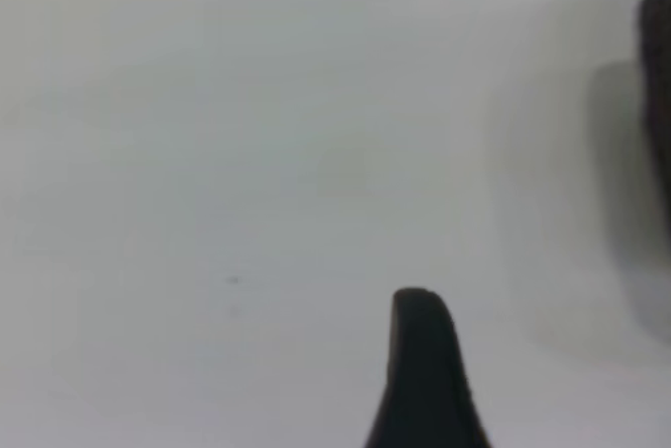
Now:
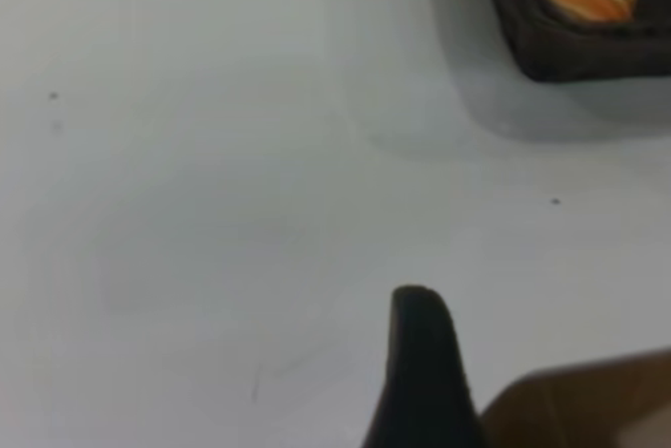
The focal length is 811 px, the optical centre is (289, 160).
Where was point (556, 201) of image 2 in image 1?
out of view
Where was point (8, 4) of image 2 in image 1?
[195, 183]
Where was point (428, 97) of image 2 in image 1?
[595, 297]
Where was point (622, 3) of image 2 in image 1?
out of view
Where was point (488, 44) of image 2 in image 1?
[659, 241]
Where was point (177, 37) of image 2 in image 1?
[346, 221]
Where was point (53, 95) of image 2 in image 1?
[233, 275]
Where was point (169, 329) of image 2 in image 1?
out of view
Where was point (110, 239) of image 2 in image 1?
[284, 428]
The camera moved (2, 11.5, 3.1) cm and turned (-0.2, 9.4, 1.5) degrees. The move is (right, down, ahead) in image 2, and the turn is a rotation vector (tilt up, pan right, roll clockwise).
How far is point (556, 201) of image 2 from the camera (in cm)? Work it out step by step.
Same point in image 1: out of view, so can't triangulate
Estimated depth ≈ 46.2 cm
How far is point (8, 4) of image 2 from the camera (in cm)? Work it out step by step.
Same point in image 1: (195, 183)
Lens distortion: small
With the camera's turn undone = (195, 183) rotated by (0.2, -9.4, -1.5) degrees = (57, 185)
Parallax in y = 185 − 4 = 181 px
Pixels from centre = 185 − 160 = 25 px
Depth = (focal length × move down − pixels from centre × move ahead) / parallax = (811 × 11.5 − 25 × 3.1) / 181 = (9326.5 − 77.5) / 181 = 9249 / 181 = 51.1 cm
